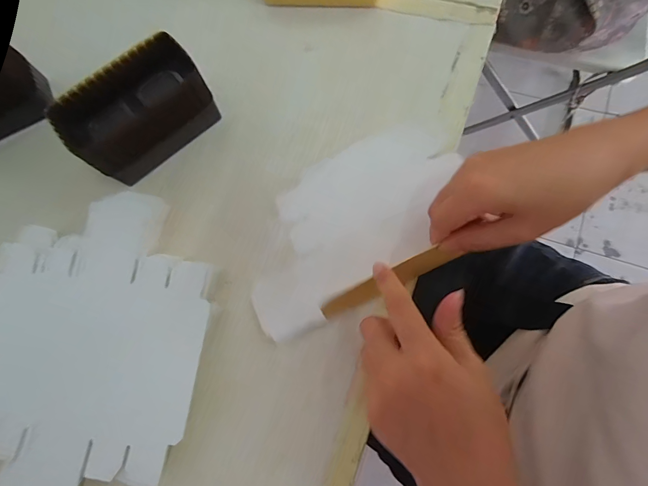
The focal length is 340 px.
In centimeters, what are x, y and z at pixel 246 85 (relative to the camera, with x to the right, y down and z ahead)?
(-7.5, -15.1, 32.8)

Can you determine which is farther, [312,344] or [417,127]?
[417,127]

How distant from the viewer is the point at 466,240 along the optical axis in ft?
0.761

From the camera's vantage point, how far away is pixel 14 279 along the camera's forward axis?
276mm

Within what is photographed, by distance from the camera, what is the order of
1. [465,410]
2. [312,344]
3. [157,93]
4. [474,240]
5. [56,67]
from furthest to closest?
[56,67], [157,93], [312,344], [474,240], [465,410]

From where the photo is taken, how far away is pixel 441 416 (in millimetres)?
178

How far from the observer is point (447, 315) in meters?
0.210

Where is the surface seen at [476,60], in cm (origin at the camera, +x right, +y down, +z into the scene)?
(14.0, -16.8, 31.4)

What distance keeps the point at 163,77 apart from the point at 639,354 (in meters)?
0.394

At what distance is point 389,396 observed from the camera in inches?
7.64

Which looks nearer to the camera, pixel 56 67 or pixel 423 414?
pixel 423 414

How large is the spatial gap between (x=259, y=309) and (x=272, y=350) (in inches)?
1.30

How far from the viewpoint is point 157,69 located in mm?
287

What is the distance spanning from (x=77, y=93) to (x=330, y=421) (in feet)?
1.062

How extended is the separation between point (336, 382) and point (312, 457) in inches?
2.16

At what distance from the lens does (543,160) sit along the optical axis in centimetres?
20.5

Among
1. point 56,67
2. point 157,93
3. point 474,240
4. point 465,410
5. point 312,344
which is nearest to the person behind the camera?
point 465,410

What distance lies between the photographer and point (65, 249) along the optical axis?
0.288 m

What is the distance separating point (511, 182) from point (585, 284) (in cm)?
26.5

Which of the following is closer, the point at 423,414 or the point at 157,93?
the point at 423,414

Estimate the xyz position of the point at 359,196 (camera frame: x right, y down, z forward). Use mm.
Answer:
(29, -39, 286)

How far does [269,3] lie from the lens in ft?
1.137

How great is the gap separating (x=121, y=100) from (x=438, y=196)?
0.879ft
